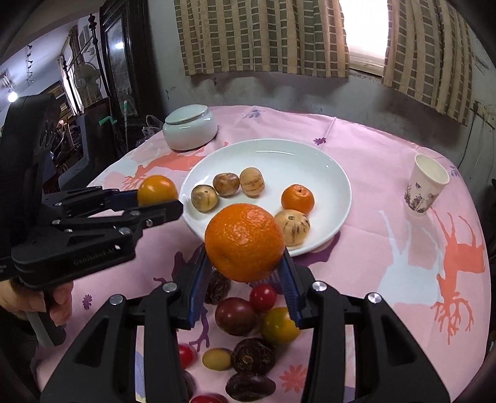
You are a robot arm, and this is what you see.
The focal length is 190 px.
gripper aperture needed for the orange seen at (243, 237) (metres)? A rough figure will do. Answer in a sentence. To fit around the orange seen at (243, 237), the fingers should spread 0.04 m.
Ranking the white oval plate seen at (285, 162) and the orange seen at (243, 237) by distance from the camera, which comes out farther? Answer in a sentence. Checking the white oval plate seen at (285, 162) against the orange seen at (243, 237), the farther from the camera turns out to be the white oval plate.
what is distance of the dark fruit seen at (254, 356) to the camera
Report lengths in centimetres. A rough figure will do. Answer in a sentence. From the viewpoint of this photo, the dark fruit seen at (254, 356) is 13 cm away.
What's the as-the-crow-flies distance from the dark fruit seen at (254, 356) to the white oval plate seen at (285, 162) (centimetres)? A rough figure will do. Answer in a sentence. The straight-line distance between the dark fruit seen at (254, 356) and the white oval plate seen at (285, 162) is 30 cm.
